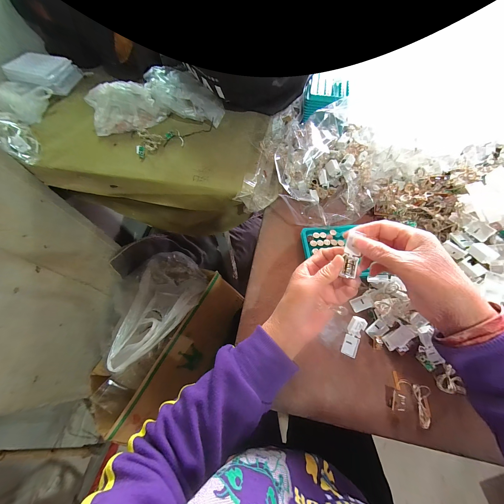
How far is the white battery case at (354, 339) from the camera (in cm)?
31.5
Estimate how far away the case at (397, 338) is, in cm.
30.5
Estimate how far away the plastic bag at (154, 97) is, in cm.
47.4
